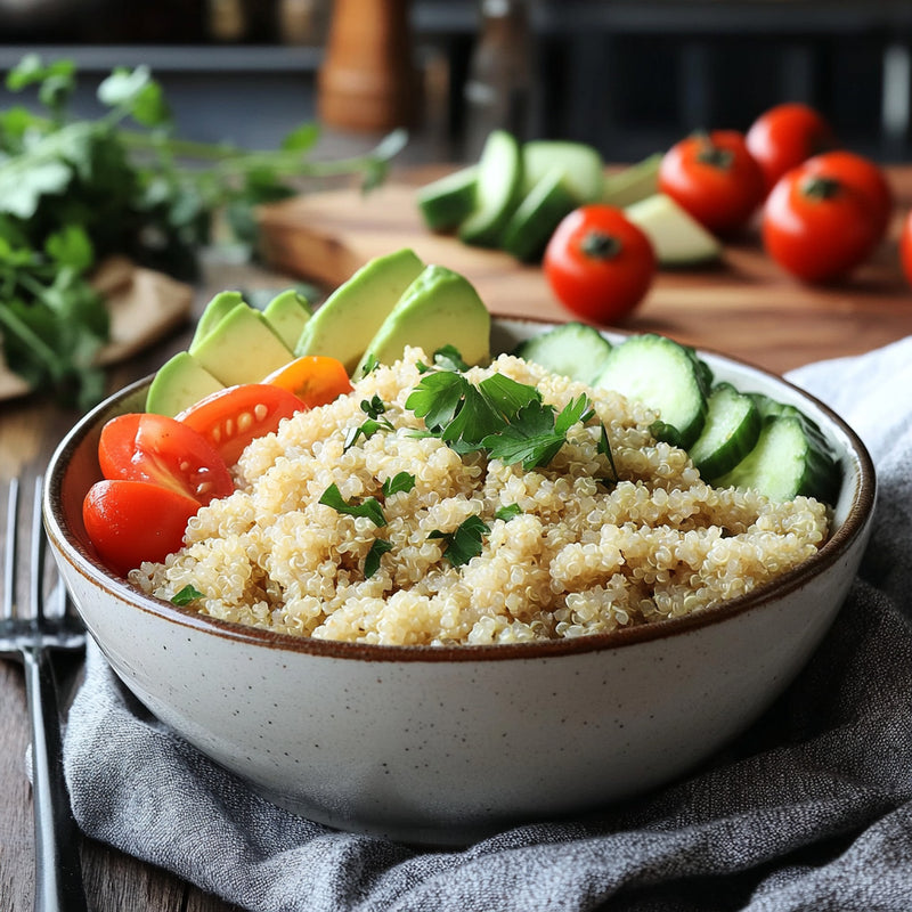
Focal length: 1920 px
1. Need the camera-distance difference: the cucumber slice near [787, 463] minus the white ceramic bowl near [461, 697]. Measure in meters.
0.068 metres
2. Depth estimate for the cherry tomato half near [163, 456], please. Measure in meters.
0.427 metres
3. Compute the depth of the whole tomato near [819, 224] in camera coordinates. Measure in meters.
0.706 metres
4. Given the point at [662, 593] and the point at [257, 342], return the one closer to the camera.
the point at [662, 593]
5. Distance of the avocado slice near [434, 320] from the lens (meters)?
0.470 metres
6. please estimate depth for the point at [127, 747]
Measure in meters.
0.410 metres
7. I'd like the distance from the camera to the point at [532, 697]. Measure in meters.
0.361 metres
